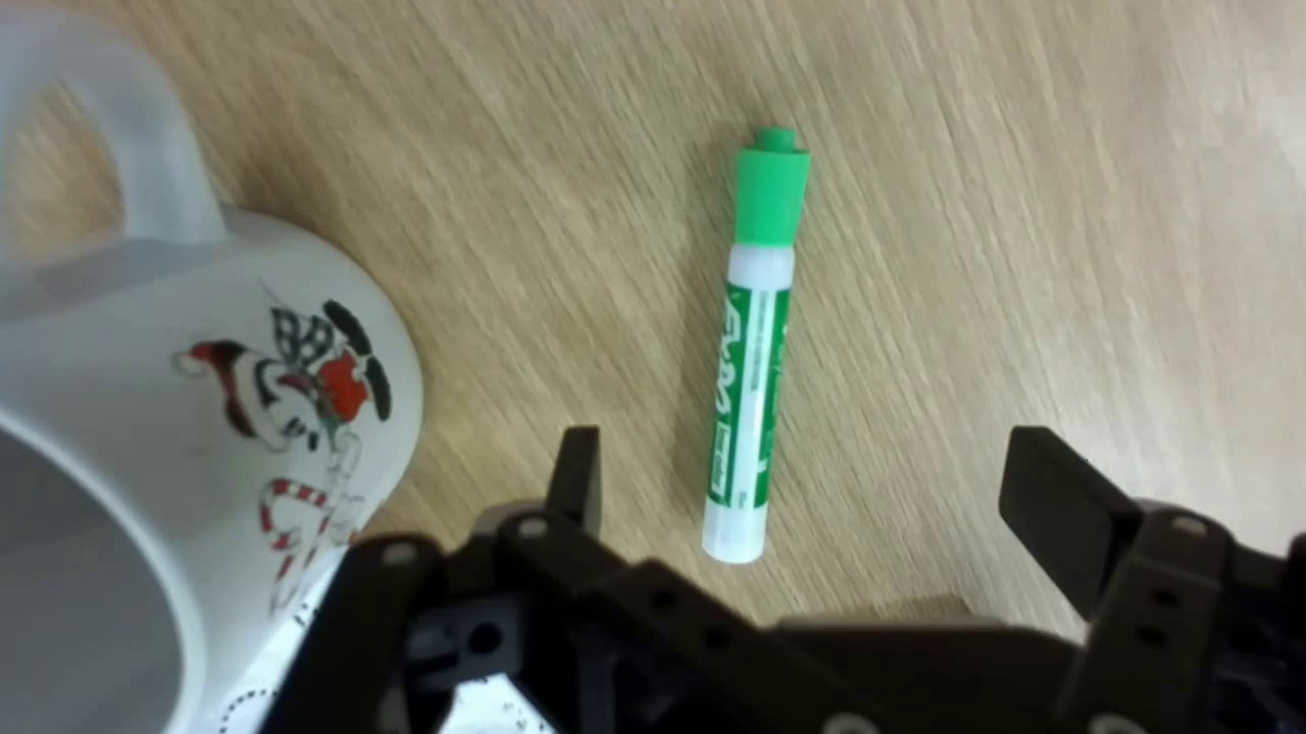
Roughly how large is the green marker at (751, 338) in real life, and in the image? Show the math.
Physical size ≈ 11.4 cm
Edges: (725, 562), (777, 127)
Size in pixels = √((777 − 725)² + (562 − 127)²) = 438 px
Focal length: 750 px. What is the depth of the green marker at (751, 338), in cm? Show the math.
Distance = focal length × physical size ÷ size in pixels = 750 × 11.4 ÷ 438 = 19.5 cm
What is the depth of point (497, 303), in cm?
19.7
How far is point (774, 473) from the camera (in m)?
0.216
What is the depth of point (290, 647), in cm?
23.8
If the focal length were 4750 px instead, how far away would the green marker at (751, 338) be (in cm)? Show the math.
Distance = focal length × physical size ÷ size in pixels = 4750 × 11.4 ÷ 438 = 123.6 cm
